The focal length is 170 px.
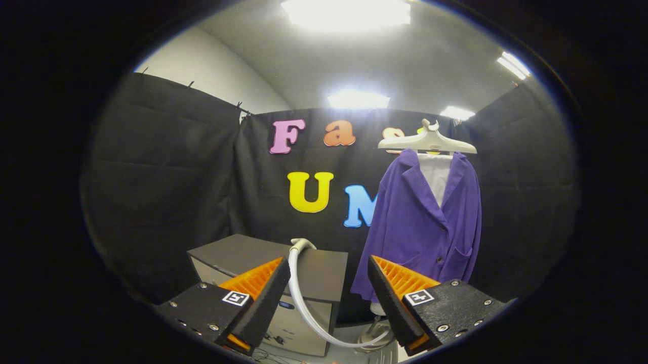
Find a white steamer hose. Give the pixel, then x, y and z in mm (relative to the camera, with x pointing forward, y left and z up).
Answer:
(295, 288), at (299, 73, -256)

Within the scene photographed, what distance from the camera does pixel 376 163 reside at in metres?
1.042

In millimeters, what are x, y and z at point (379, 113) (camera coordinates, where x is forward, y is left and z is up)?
(1089, -388, 648)

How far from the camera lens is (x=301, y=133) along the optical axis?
1111mm

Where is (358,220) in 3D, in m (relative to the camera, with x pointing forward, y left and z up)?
(1.008, -0.190, -0.228)

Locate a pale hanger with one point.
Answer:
(427,142)

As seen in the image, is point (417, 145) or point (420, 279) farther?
point (417, 145)

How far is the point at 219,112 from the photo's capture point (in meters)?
0.923

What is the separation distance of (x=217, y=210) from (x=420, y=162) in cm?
117.1

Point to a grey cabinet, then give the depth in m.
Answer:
(238, 254), 0.463 m

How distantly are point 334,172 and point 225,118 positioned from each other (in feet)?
3.203

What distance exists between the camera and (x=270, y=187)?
3.500 ft

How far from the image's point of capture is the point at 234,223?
1022 millimetres

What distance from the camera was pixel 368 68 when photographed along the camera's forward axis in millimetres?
1581

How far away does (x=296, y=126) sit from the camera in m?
1.108

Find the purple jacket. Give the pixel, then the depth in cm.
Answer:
(422, 222), 43.2 cm

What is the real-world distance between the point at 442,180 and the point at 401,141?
0.199 meters

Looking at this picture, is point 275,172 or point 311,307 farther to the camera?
point 275,172

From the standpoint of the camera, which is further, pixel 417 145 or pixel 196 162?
pixel 196 162

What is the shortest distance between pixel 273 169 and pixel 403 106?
2.802m

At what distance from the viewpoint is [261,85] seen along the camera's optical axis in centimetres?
164.9
